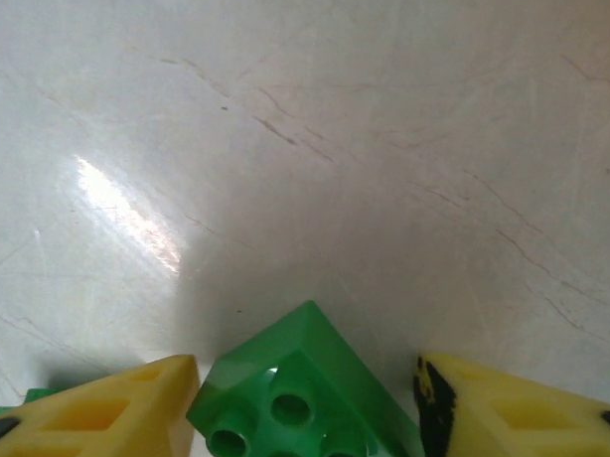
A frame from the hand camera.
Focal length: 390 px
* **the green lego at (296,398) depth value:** 7.7 centimeters
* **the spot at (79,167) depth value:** 8.8 centimeters
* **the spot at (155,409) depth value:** 7.0 centimeters
